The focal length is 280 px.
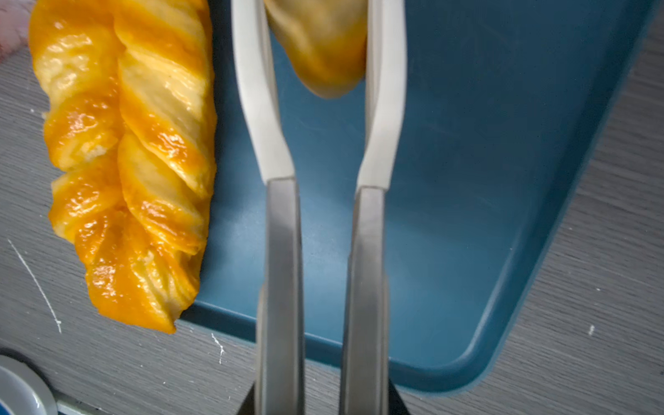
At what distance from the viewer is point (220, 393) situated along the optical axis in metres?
0.212

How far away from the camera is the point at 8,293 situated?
0.216 metres

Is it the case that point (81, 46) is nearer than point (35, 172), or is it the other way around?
point (81, 46)

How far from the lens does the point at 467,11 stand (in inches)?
5.07

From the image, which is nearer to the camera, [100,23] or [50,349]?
[100,23]

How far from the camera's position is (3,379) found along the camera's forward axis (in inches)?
8.58

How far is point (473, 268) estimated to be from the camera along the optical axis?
15.9cm

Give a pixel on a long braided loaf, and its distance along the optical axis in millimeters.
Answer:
[127,151], 129 millimeters

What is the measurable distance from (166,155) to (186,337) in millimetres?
141

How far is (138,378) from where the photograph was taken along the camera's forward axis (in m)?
0.220

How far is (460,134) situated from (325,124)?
0.068 metres

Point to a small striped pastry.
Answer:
[318, 23]

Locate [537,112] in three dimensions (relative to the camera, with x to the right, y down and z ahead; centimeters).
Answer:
(9.7, -4.2, 13.7)

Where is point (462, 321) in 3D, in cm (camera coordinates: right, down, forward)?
(7.7, 6.4, 16.9)

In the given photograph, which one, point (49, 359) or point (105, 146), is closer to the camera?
point (105, 146)

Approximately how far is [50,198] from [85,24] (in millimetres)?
131

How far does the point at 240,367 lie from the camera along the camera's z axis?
0.668ft

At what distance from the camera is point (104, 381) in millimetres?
226

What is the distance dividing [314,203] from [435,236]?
6.9cm
